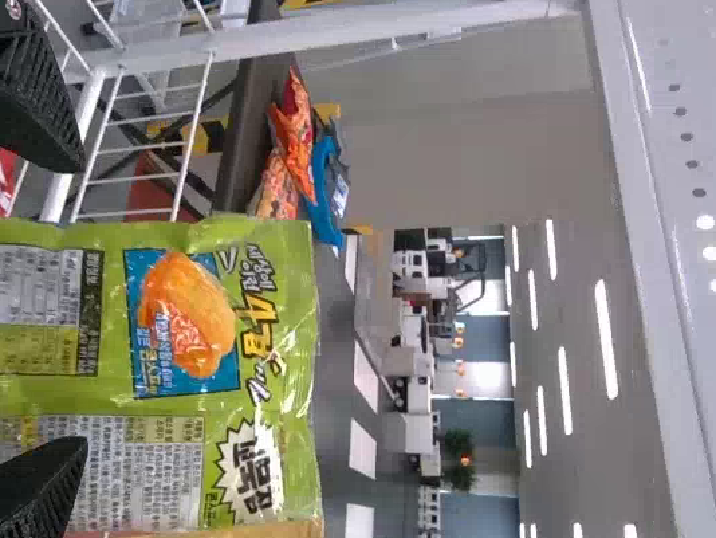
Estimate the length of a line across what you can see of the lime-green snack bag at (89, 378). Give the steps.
Actual span ≈ 13.5 cm
Edges: (86, 528), (93, 224)
Span in the image = √((93 − 86)² + (528 − 224)²) = 304 px
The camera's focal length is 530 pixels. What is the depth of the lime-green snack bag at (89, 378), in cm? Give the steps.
Distance = focal length × actual span / span in the image = 530 × 13.5 / 304 = 23.5 cm
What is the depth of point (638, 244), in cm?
23.8
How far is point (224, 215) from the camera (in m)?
0.259
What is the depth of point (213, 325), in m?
0.243
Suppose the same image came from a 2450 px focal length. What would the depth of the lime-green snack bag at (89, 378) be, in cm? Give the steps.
Distance = focal length × actual span / span in the image = 2450 × 13.5 / 304 = 108.8 cm
